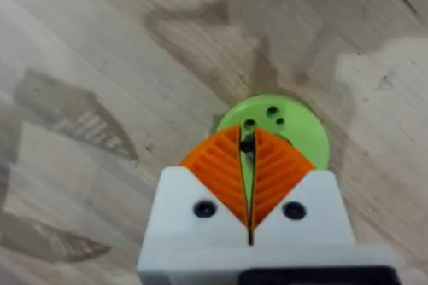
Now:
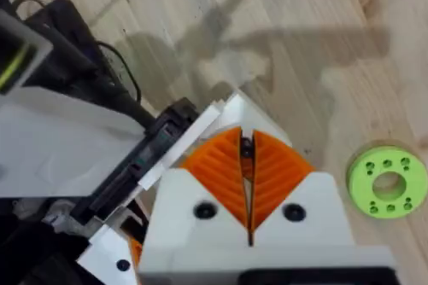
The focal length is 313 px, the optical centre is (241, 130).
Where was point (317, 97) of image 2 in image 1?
[118, 68]
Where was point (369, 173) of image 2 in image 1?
hidden
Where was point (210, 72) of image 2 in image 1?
out of view
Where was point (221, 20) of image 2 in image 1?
out of view
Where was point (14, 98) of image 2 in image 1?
out of view
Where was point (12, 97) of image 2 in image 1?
out of view
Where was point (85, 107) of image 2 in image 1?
out of view
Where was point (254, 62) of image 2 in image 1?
[10, 54]
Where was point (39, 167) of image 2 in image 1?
out of view
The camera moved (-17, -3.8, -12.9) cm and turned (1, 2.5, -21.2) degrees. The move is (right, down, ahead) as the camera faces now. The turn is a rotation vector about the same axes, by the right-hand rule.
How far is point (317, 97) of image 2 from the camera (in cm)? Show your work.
Match in image 1: (118, 68)
Lens distortion: small
Without the rotation = (118, 68) rotated by (-1, -2.5, 21.2) degrees = (133, 29)
Shift in x = 133 − 317 = -184 px
Pixels from centre = 133 − 241 = -108 px
Depth = (focal length × move right − pixels from centre × move ahead) ÷ shift = (313 × (-17) − (-108) × (-12.9)) ÷ (-184) = (-5321 − 1393.2) ÷ (-184) = -6714.2 ÷ (-184) = 36.5 cm
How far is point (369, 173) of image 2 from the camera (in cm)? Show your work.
Match in image 1: hidden, so can't triangulate
Depth ≈ 36.8 cm
